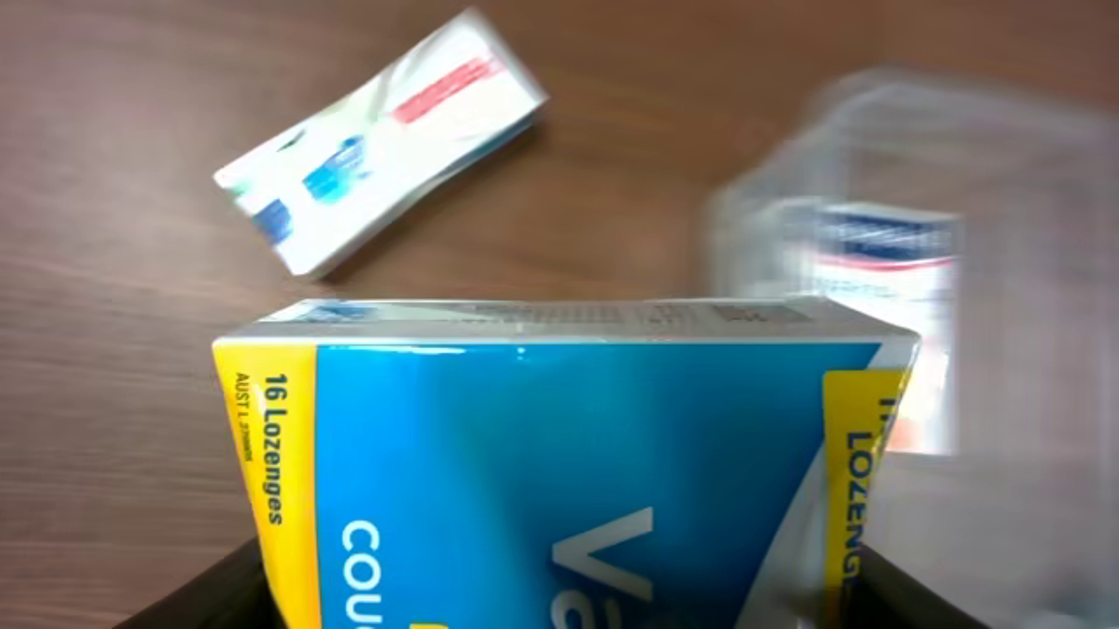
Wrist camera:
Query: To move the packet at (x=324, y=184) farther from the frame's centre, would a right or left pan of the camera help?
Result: Right
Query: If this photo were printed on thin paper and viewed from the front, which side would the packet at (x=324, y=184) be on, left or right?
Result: Left
